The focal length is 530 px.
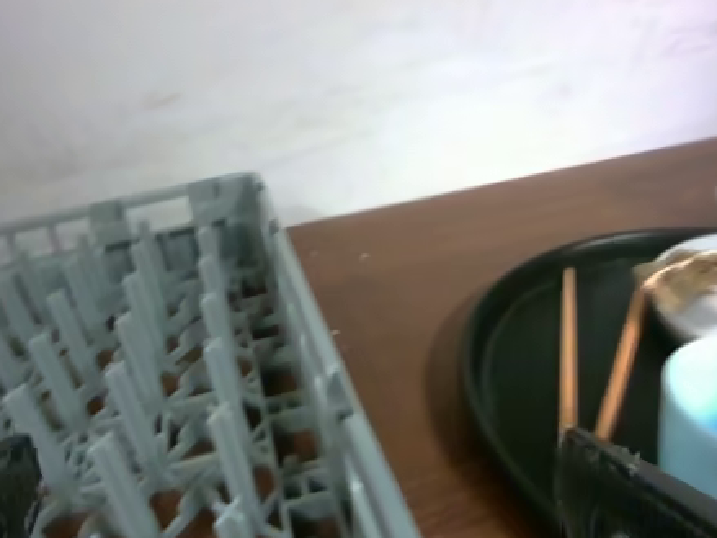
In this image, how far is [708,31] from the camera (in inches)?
25.89

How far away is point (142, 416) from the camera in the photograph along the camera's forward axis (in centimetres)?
28.4

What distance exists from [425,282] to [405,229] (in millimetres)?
115

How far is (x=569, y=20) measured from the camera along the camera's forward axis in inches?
23.97

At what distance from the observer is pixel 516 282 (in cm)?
44.5

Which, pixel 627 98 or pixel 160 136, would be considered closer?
pixel 160 136

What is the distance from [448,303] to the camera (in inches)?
18.07

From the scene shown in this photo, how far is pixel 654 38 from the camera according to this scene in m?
0.645

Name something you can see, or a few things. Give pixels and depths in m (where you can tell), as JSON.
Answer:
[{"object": "chopsticks", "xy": [567, 345], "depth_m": 0.386}, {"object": "rack", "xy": [105, 370]}]

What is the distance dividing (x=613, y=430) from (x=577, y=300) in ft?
0.453

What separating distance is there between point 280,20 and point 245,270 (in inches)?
10.11

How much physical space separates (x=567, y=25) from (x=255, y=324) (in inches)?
18.88

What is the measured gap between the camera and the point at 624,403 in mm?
339

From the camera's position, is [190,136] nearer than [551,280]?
No

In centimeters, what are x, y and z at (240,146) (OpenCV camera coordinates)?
(-13.1, -13.6, 57.8)

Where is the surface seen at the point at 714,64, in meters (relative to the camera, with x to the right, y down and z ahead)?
(0.424, -0.245, 0.681)

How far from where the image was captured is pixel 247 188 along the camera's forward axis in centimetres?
49.6

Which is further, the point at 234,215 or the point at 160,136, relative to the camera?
the point at 160,136
